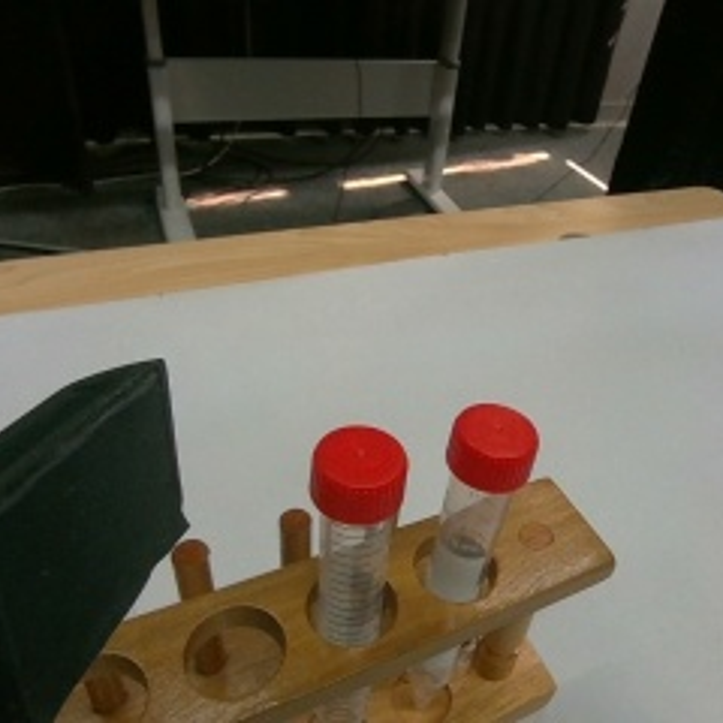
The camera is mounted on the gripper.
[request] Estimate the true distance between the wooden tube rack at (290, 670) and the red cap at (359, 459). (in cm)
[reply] Roughly 5.4 centimetres.
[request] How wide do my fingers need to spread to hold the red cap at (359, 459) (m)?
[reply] About 0.019 metres.
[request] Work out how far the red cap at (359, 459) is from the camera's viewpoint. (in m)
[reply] I'd say 0.140 metres.
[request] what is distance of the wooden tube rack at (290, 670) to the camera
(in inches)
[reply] About 5.9 inches from the camera.
